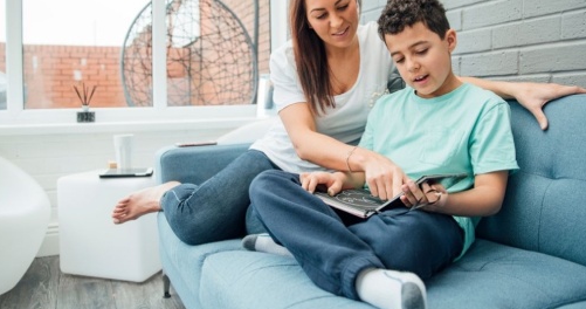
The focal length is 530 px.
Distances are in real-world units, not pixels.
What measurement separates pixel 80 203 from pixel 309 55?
131cm

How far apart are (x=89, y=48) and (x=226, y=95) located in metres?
0.89

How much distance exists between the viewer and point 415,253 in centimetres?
108

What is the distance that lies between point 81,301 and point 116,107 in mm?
1377

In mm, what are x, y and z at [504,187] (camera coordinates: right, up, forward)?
(503, -79, 1263)

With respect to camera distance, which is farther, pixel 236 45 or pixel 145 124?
pixel 236 45

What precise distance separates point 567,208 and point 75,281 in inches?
79.7

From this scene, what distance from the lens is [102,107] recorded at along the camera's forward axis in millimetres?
3133

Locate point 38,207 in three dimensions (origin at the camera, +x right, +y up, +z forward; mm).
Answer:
(-1101, -230, 2278)

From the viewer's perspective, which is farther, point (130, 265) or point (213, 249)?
point (130, 265)

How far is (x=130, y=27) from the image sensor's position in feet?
10.5

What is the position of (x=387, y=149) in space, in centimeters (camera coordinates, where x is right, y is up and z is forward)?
(27, 1, 149)

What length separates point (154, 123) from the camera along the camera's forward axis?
2961 millimetres

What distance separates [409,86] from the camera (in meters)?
1.51

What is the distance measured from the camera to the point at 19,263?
2174 mm

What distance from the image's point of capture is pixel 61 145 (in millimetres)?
2843

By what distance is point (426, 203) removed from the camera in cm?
113

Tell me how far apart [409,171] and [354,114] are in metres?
0.37

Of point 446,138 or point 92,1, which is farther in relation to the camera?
point 92,1

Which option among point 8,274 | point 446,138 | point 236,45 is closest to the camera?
point 446,138

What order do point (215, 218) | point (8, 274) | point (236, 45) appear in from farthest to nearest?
point (236, 45), point (8, 274), point (215, 218)

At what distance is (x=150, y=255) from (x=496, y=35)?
5.58ft

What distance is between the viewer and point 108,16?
3.14m
